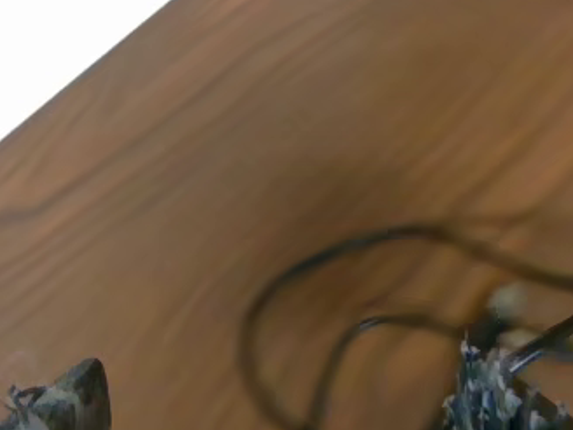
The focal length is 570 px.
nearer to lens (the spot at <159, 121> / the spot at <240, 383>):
spot at <240, 383>
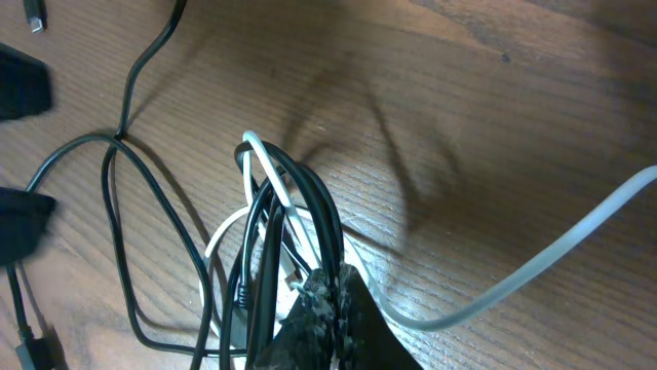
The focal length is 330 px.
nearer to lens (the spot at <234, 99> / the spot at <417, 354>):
spot at <417, 354>
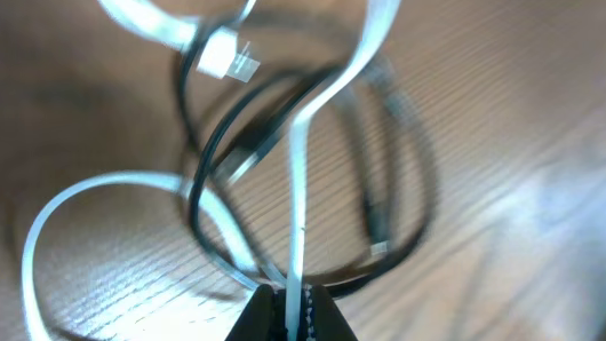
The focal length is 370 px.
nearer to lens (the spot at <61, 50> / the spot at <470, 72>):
spot at <61, 50>
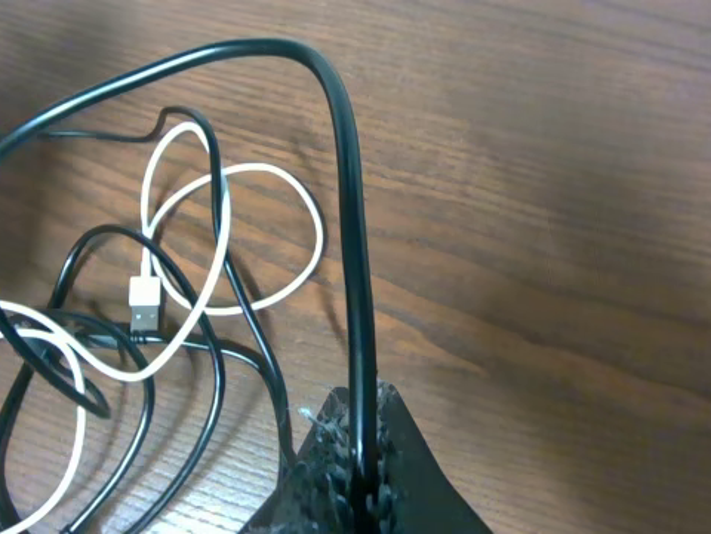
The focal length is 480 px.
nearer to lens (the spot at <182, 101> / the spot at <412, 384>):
spot at <412, 384>
